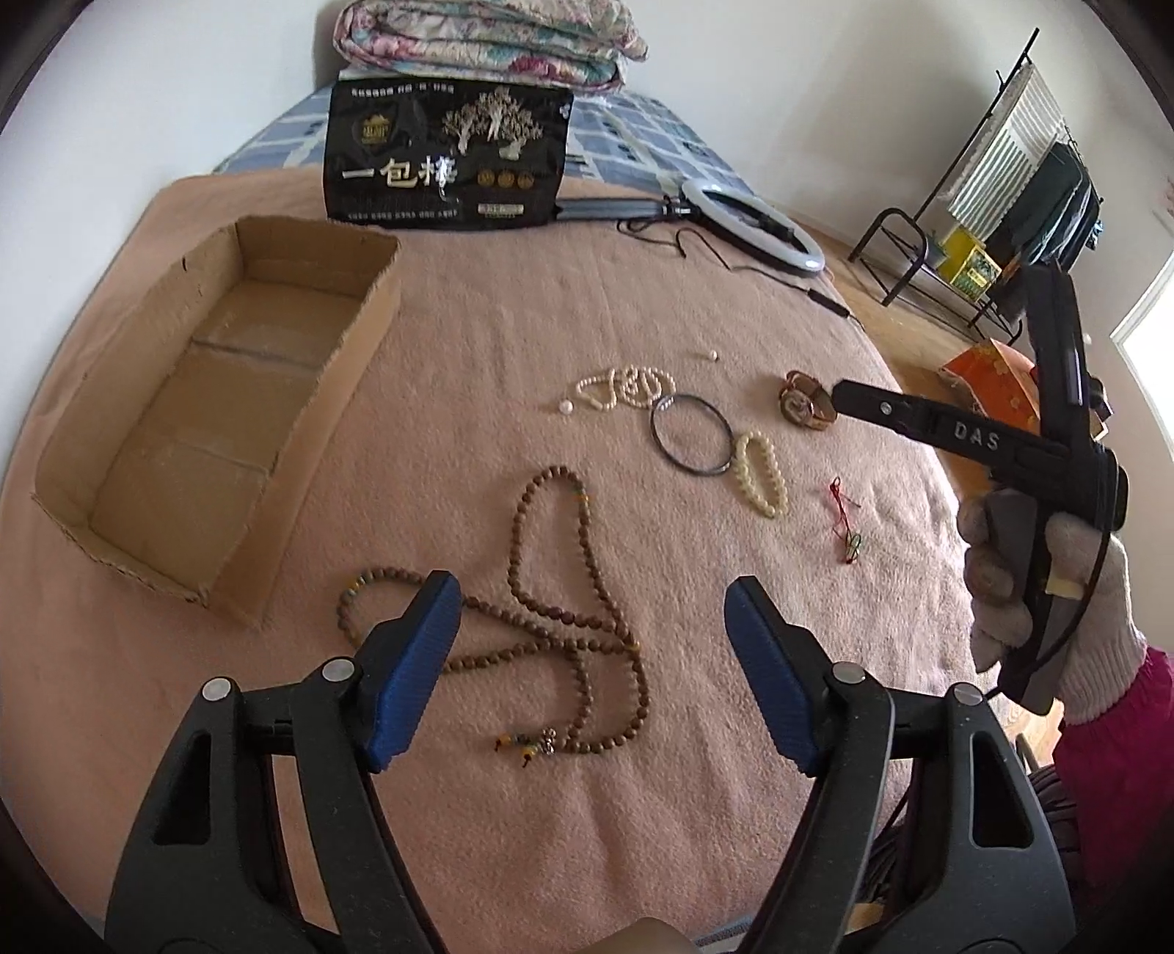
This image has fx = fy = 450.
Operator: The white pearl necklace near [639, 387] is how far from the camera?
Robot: Looks like 34.1 cm.
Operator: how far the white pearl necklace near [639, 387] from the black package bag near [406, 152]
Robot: My estimate is 31.0 cm.
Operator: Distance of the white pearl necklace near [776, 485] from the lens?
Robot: About 32.8 cm from the camera.
